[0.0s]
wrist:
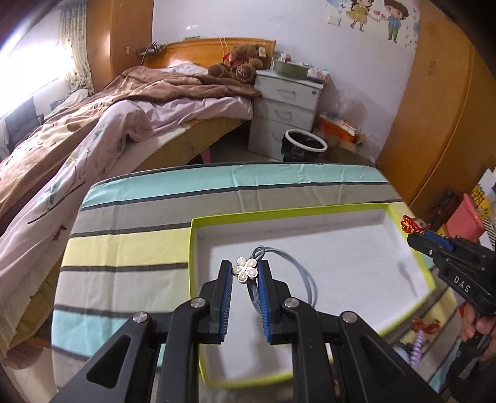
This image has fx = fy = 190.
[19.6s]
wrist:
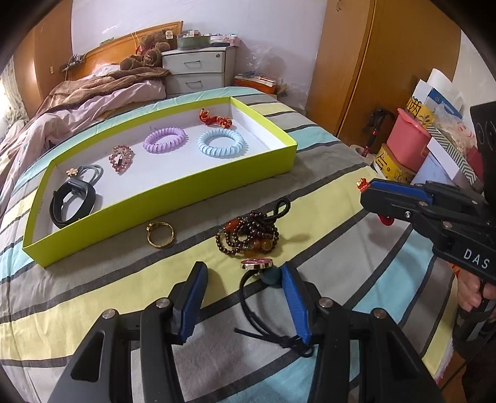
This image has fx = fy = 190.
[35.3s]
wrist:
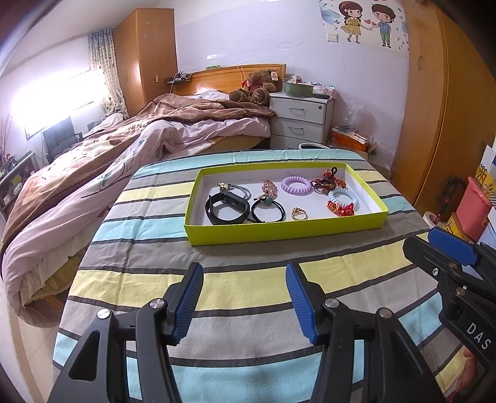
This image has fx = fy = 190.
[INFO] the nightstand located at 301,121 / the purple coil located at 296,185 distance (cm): 101
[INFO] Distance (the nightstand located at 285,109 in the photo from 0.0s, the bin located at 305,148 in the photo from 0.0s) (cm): 32
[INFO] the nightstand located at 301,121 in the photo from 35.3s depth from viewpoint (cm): 111
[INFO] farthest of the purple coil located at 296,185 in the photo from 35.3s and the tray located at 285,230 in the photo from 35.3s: purple coil
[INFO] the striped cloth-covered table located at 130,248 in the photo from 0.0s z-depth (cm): 19
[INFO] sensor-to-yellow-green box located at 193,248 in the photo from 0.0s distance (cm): 17
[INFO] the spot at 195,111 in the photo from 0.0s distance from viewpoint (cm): 69
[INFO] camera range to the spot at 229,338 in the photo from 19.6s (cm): 10
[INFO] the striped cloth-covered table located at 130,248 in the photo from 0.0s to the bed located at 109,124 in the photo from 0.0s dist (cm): 43
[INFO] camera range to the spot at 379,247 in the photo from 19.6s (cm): 14
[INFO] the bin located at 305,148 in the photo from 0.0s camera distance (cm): 88
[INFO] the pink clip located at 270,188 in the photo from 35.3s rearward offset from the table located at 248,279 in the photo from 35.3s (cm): 12
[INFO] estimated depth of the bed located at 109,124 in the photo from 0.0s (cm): 38
